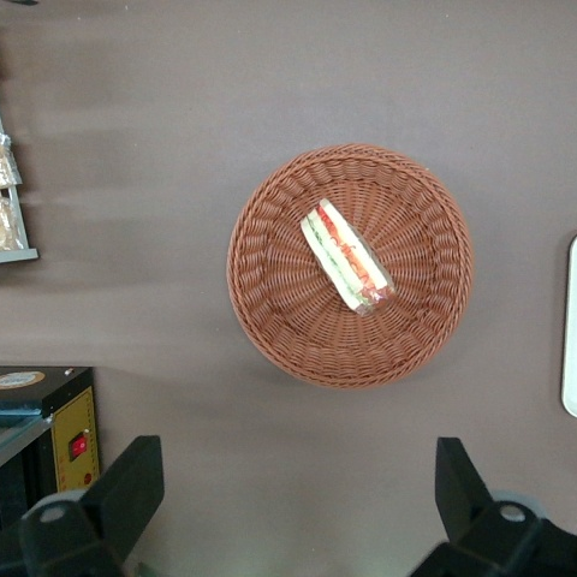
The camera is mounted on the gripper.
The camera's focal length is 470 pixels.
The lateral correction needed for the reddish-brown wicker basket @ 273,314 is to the left.
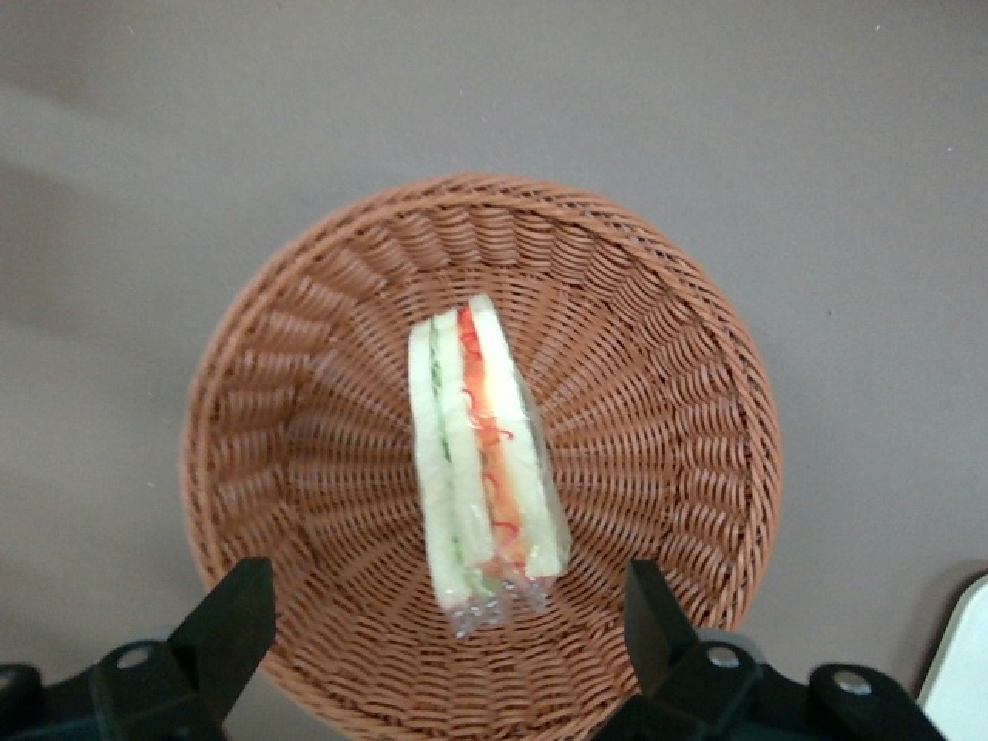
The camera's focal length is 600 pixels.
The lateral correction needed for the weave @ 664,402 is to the right.
